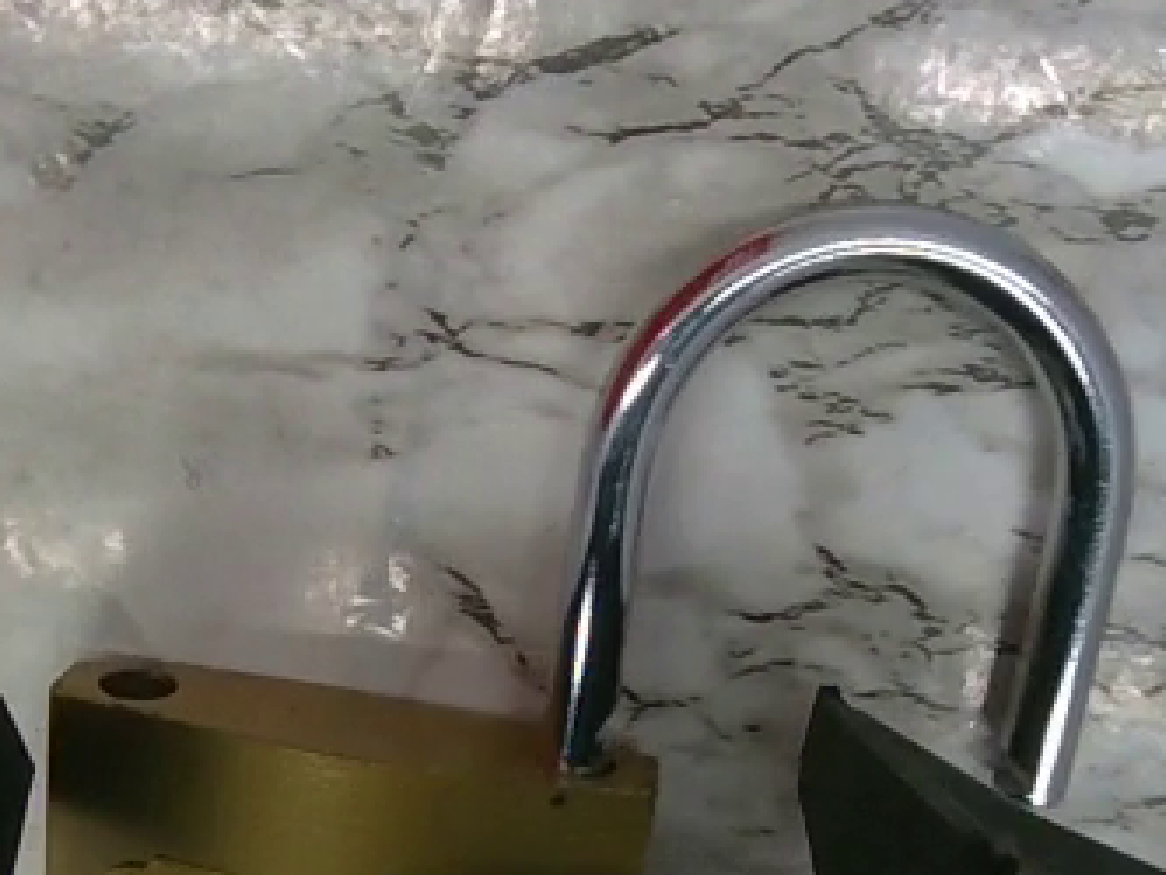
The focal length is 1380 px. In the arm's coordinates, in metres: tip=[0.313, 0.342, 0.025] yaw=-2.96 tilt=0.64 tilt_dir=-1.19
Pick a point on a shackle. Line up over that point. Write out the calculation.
Shackle: pixel (926, 246)
Going straight down, the gripper lands at: (408, 752)
Error right in the image ≈ 0.051 m
Error up in the image ≈ 0.053 m
Image right, in the arm's axes = (cos(yaw), sin(yaw)) = (cos(-2.96), sin(-2.96)) = (-0.984, -0.181)
Image up, in the arm's axes = (-sin(yaw), cos(yaw)) = (0.181, -0.984)
Move = error right * image right + error up * image up = 0.051 * (-0.984, -0.181) + 0.053 * (0.181, -0.984) = (-0.041, -0.061) m
Goal = tip + move = (0.313, 0.342) + (-0.041, -0.061) = (0.272, 0.281) m
Distance to move = sqrt((-0.041)^2 + (-0.061)^2) = 0.073 m
Lined up before the move (within 0.02 m)? 0.073 >= 0.02, so no
